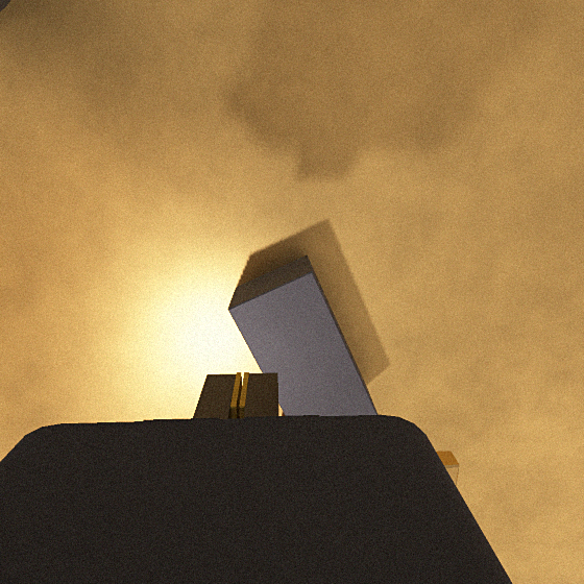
### Point <484, 497> is it farther from camera than point <65, 47>? Reply YES or NO.
YES.

### Compared with the box seen at <299, 342>, is point <353, 305> farther from the camera? Reply YES or NO.
YES.

### Let me know the depth of point <84, 234>. (in centimeters) Reply in plain English.
I'd estimate 25.6 centimeters.

